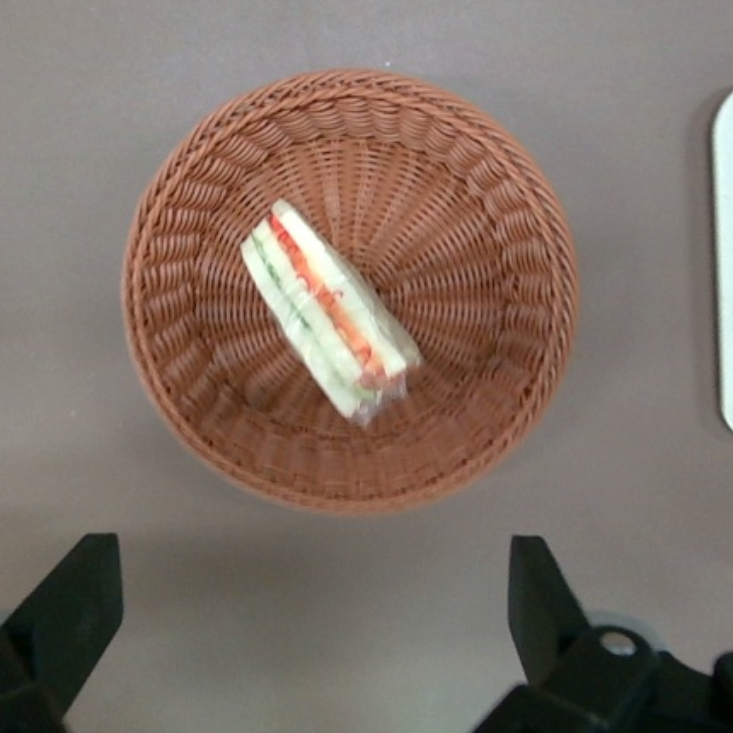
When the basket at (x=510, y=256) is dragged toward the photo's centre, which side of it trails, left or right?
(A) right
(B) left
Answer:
A
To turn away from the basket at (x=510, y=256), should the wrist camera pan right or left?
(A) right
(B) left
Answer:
B
